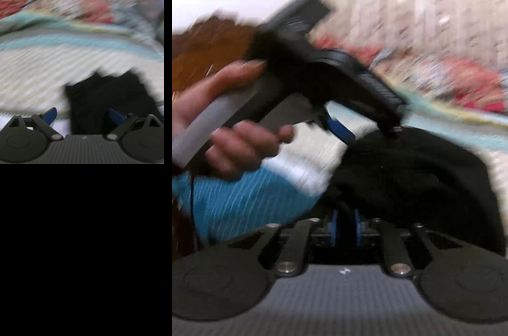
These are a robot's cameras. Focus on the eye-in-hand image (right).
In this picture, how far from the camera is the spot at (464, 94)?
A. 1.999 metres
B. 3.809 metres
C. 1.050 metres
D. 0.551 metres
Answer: D
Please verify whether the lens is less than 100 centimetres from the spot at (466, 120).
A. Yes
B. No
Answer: A
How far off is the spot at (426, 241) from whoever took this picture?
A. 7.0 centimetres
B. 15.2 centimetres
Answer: A
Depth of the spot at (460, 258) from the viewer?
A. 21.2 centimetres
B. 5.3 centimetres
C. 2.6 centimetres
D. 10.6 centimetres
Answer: B
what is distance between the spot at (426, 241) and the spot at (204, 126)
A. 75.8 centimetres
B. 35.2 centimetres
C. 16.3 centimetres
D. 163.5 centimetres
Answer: C
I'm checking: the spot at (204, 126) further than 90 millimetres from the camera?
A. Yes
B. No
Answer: A
